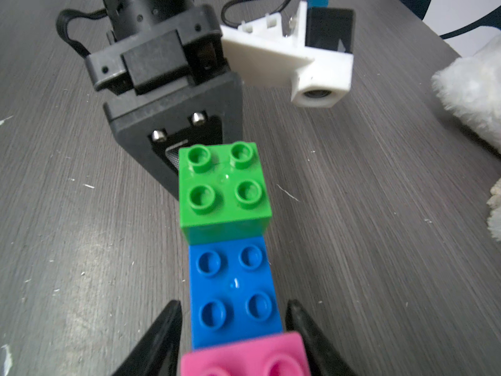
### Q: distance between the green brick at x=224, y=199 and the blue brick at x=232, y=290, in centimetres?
~3.0 cm

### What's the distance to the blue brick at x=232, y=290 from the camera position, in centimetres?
~7.5 cm

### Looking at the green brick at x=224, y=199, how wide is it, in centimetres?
~3.1 cm

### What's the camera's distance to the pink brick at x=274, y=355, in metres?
~0.055 m

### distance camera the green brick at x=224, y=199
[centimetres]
~7.4 cm

